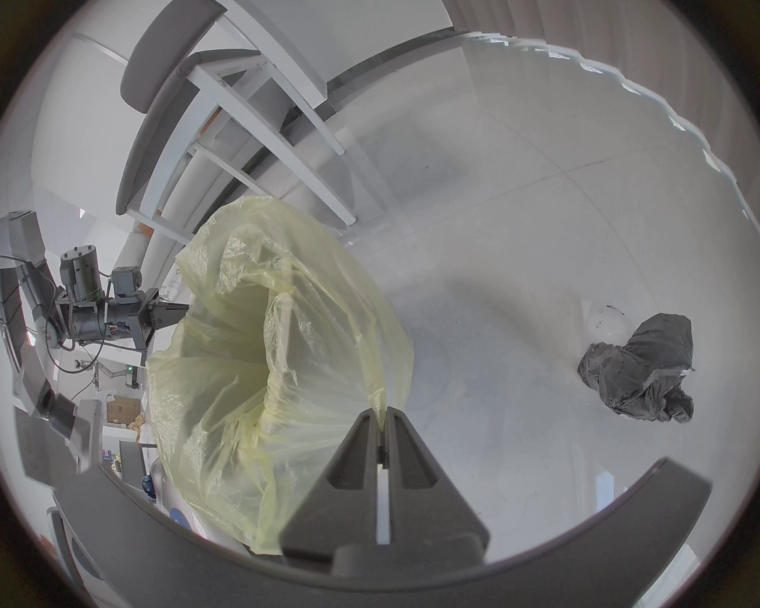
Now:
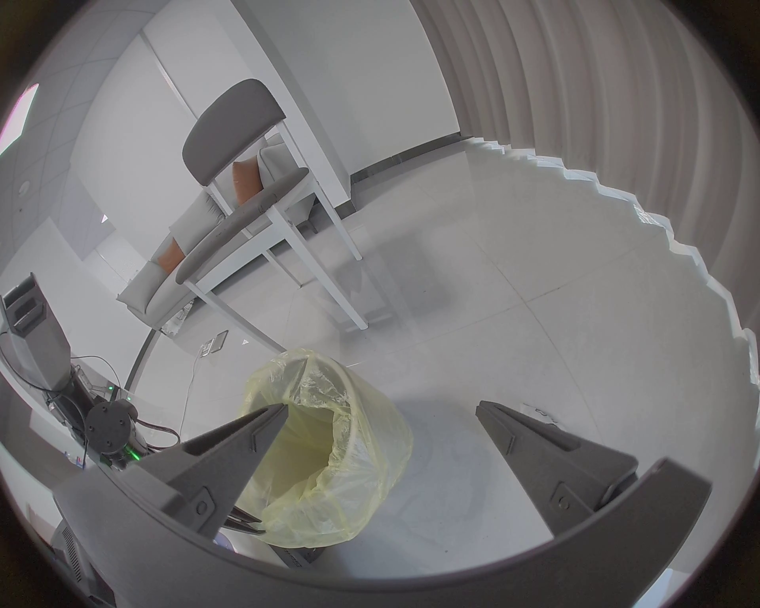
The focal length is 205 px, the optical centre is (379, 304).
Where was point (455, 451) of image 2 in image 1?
[489, 371]
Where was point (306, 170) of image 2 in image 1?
[257, 53]
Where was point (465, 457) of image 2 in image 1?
[504, 380]
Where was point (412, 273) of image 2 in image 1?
[407, 153]
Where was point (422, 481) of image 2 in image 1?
[441, 417]
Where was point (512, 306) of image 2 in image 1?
[546, 175]
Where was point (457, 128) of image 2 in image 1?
[449, 23]
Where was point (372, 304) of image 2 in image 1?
[359, 200]
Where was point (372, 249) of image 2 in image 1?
[356, 141]
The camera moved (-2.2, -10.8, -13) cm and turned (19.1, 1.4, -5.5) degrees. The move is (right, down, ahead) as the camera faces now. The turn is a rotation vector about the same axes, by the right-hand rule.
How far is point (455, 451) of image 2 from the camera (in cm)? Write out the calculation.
In image 1: (489, 371)
Lens distortion: too large to triangulate
Estimated depth ≈ 33.4 cm
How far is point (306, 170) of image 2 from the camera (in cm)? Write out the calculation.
In image 1: (257, 53)
Lens distortion: too large to triangulate
Estimated depth ≈ 54.3 cm
